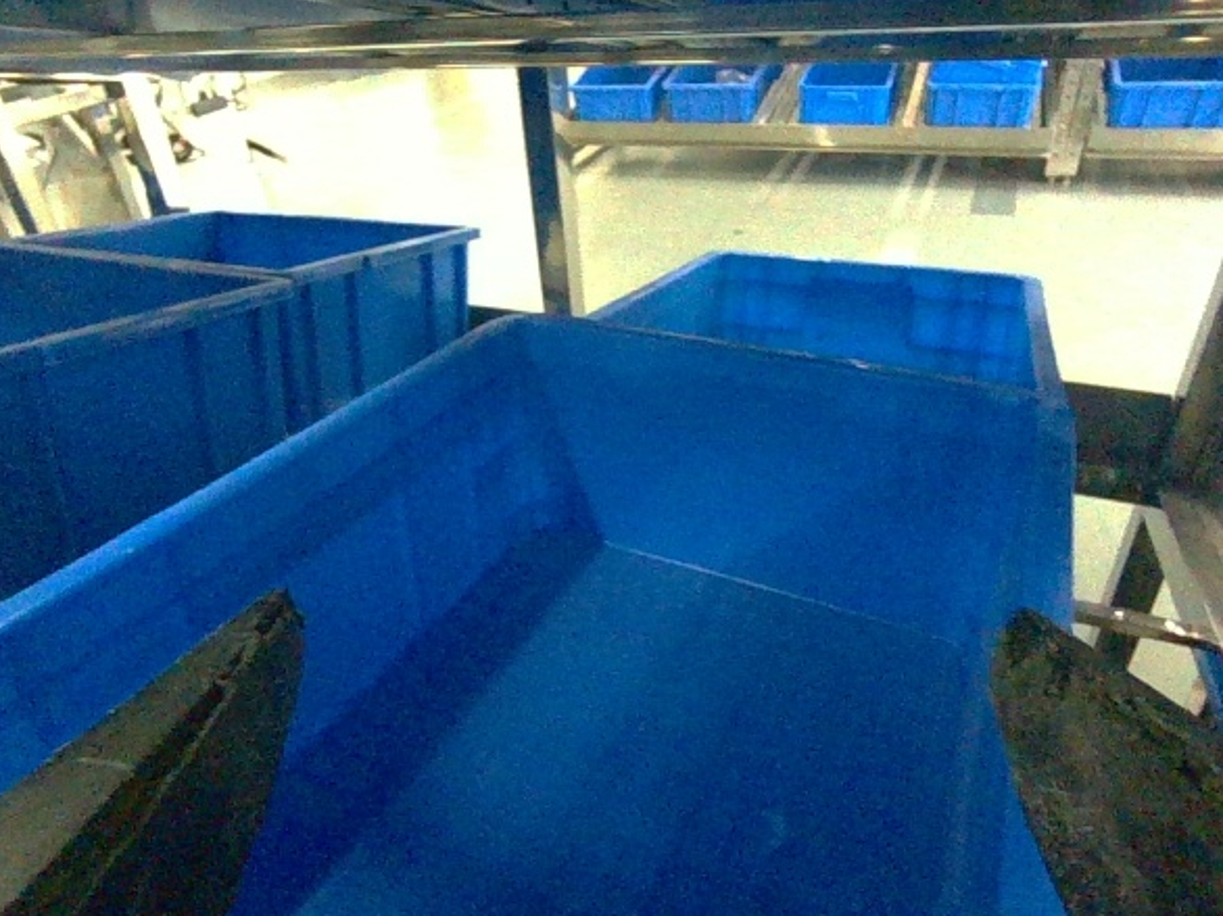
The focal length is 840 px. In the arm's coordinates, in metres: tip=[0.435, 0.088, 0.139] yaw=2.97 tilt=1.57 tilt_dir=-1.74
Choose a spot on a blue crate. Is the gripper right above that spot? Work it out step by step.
Blue crate: at (650, 635)
Going straight down, the gripper lands: below the picture
Offset right in the picture ≈ 0.005 m
Offset up in the picture ≈ 0.302 m
Picture right, in the arm's axes = (cos(yaw), sin(yaw)) = (cos(2.97), sin(2.97)) = (-0.985, 0.171)
Picture up, in the arm's axes = (-sin(yaw), cos(yaw)) = (-0.171, -0.985)
Move = offset right × picture right + offset up × picture up = 0.005 × (-0.985, 0.171) + 0.302 × (-0.171, -0.985) = (-0.057, -0.297) m
Goal = tip + move = (0.435, 0.088) + (-0.057, -0.297) = (0.378, -0.209) m
Distance to move = √((-0.057)² + (-0.297)²) = 0.302 m
Lined up (within 0.02 m)? 0.302 ≥ 0.02, so no
